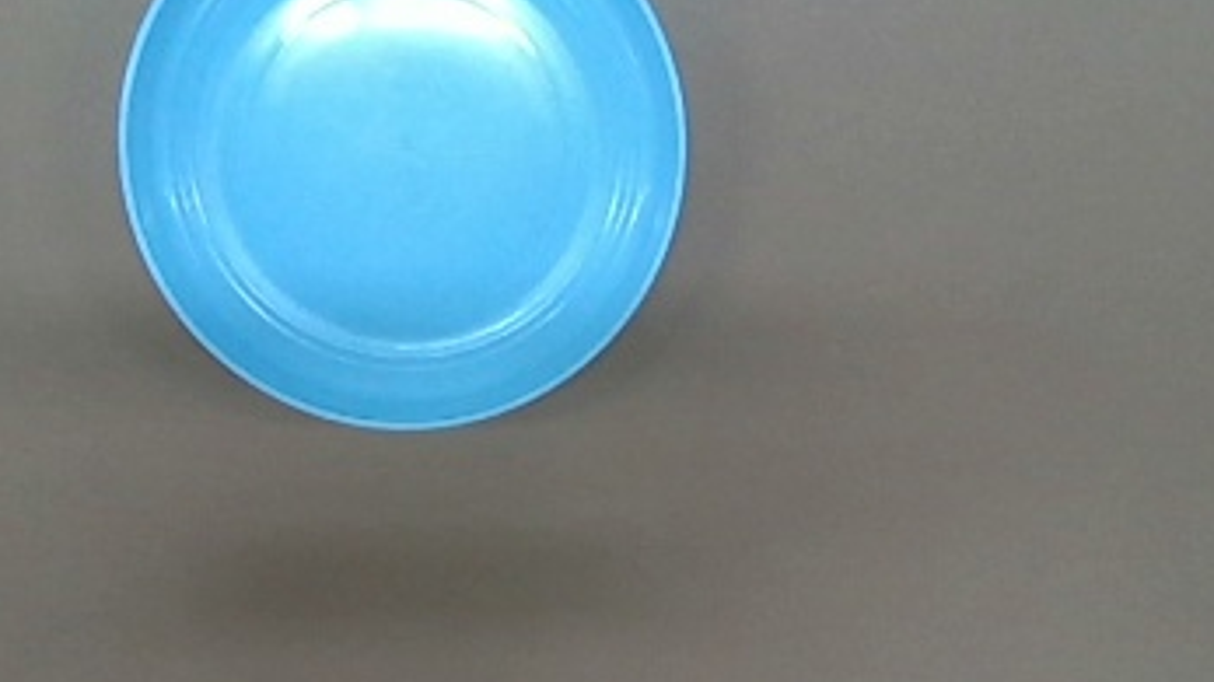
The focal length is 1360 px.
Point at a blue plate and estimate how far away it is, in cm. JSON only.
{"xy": [400, 141], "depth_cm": 49.0}
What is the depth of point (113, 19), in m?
0.478
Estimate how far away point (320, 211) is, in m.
0.495
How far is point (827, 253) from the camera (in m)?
0.512
